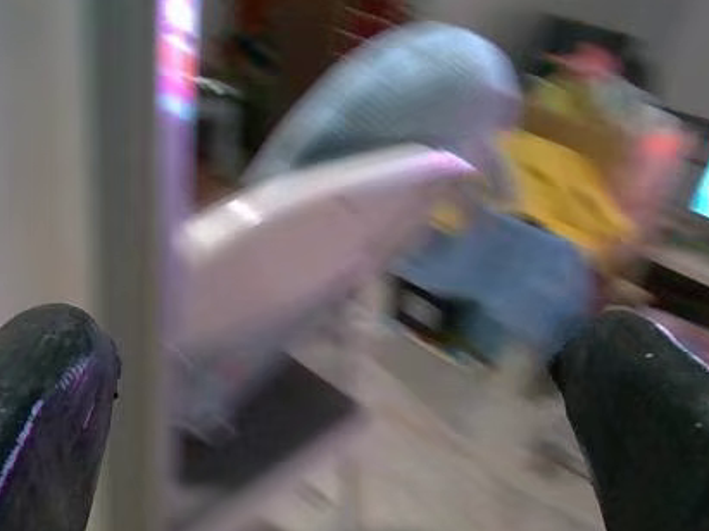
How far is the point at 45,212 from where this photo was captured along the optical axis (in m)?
0.304

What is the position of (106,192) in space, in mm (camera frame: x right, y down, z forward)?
(-112, -33, 310)

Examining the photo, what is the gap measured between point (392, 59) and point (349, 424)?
0.454 meters

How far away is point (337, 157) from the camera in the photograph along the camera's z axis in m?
0.572

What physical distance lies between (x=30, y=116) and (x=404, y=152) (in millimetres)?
340

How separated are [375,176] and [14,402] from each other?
0.485 metres

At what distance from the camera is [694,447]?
0.245ft

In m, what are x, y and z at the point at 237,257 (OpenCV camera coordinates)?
(-0.081, -0.005, 0.479)

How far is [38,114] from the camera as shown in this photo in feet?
0.939

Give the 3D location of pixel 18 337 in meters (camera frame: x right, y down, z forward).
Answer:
(-0.041, 0.009, 0.082)

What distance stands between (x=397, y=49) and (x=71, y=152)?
12.63 inches

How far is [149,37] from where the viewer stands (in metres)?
0.289

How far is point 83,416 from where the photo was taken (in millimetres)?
82

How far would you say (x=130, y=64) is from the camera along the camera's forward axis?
0.289 metres

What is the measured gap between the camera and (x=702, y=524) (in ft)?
0.236

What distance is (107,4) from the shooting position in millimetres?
275

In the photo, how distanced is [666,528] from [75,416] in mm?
68
